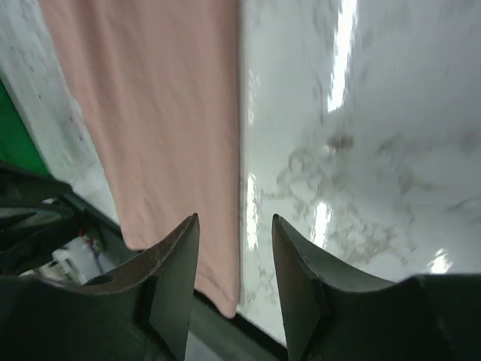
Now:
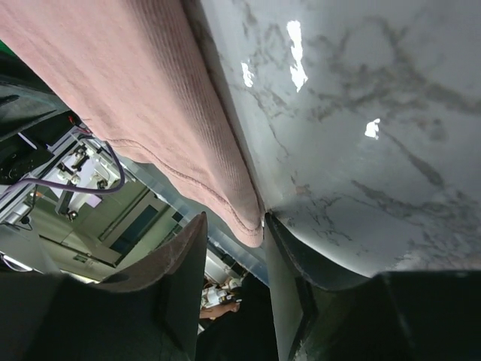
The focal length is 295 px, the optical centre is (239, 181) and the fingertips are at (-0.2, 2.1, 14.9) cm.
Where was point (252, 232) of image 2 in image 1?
[234, 303]
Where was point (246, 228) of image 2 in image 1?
[232, 299]
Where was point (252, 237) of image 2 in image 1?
[234, 306]
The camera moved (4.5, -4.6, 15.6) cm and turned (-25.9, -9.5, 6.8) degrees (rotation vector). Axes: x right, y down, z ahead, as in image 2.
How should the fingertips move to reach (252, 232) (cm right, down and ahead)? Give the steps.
Same point in image 1: (234, 303)
Lens distortion: small
Without the rotation = (234, 303) rotated by (25.9, 9.5, -6.8) degrees = (288, 161)
Parallax in y = 161 - 232 = -71 px
Pixels from centre = 161 - 181 = -20 px
Depth = (focal length · move down - pixels from centre · move ahead) / parallax = (295 · (-4.6) - (-20) · 15.6) / (-71) = (-1357 - (-312)) / (-71) = -1045 / (-71) = 14.7 cm
Right of the camera = (x - centre x) · depth / focal length = (252 - 239) · 14.7 / 295 = 0.6 cm
Down from the camera = (y - centre y) · depth / focal length = (232 - 181) · 14.7 / 295 = 2.5 cm
From the fingertips = (right, down, depth) - fingertips = (0.6, 2.5, 14.7) - (-0.2, 2.1, 14.9) = (0.8, 0.4, -0.2) cm
Is that point where the fingertips would close? yes
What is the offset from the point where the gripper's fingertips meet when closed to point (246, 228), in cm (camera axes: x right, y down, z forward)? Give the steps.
Same point in image 1: (232, 299)
Lens distortion: small
Without the rotation = (232, 299) rotated by (25.9, 9.5, -6.8) degrees = (286, 158)
Parallax in y = 158 - 228 = -70 px
Pixels from centre = 158 - 181 = -23 px
Depth = (focal length · move down - pixels from centre · move ahead) / parallax = (295 · (-4.6) - (-23) · 15.6) / (-70) = (-1357 - (-358.8)) / (-70) = -998.2 / (-70) = 14.3 cm
Right of the camera = (x - centre x) · depth / focal length = (246 - 239) · 14.3 / 295 = 0.3 cm
Down from the camera = (y - centre y) · depth / focal length = (228 - 181) · 14.3 / 295 = 2.3 cm
From the fingertips = (right, down, depth) - fingertips = (0.3, 2.3, 14.3) - (-0.2, 2.1, 14.9) = (0.5, 0.2, -0.6) cm
Is that point where the fingertips would close? yes
